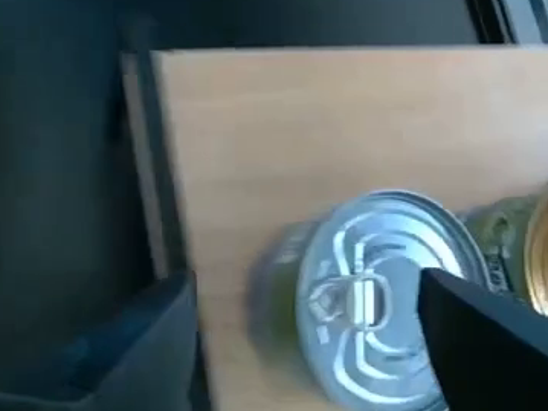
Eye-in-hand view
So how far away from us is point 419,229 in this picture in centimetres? 22.0 centimetres
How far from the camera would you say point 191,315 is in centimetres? 9.5 centimetres
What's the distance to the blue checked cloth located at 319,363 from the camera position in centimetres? not in this picture
